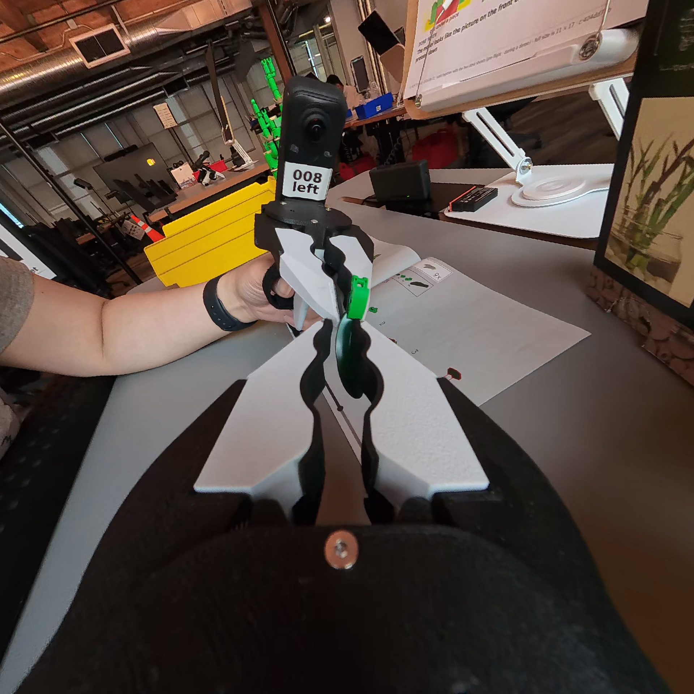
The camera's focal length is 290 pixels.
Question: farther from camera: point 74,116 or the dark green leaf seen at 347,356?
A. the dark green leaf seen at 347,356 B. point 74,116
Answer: B. point 74,116

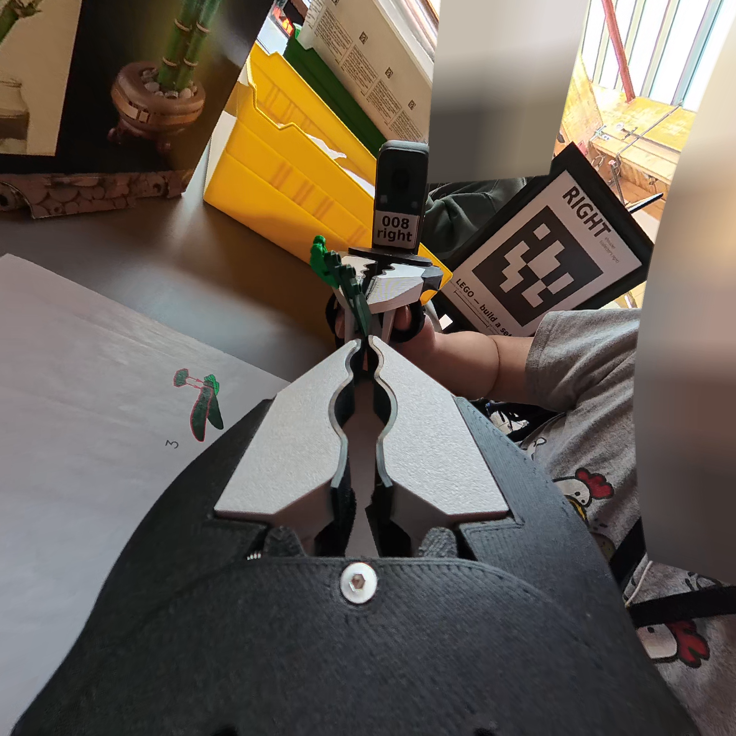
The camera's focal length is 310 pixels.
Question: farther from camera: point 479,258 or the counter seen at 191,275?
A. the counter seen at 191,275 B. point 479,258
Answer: B. point 479,258

